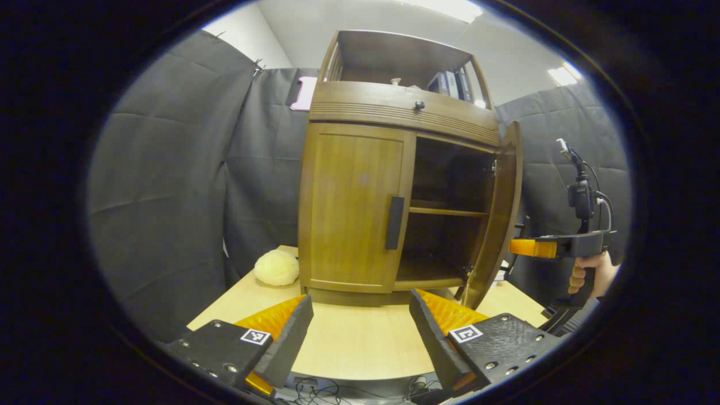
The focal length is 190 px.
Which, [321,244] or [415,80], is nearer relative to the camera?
[321,244]

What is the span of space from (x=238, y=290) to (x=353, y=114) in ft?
2.627

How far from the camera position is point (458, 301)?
22.05 inches

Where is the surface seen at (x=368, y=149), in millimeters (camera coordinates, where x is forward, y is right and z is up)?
(463, 22, 159)

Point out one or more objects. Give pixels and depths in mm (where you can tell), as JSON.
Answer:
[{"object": "wooden shoe cabinet", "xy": [404, 113], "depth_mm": 444}, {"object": "light wood table", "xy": [358, 350]}, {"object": "pale yellow plush ball", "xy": [276, 267], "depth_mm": 599}, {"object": "shelf", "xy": [447, 211], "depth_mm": 507}, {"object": "dark vertical handle", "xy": [394, 223], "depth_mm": 461}]

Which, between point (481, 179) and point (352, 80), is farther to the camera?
point (352, 80)

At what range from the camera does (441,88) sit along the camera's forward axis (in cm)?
55.4

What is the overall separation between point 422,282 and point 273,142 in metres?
1.078

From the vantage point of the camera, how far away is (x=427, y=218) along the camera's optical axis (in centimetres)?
90.1

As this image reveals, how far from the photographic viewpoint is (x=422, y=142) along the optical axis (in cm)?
55.0

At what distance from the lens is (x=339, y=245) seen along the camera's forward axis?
50.9 centimetres

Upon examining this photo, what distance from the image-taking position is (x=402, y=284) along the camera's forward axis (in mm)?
582

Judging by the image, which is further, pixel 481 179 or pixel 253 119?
pixel 253 119

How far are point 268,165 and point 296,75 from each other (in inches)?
28.30

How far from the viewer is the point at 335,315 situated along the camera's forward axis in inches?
20.23

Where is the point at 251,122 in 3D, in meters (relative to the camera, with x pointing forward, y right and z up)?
(0.861, -0.653, 0.553)

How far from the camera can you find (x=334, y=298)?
0.619m

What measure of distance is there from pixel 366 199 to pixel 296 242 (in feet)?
2.383
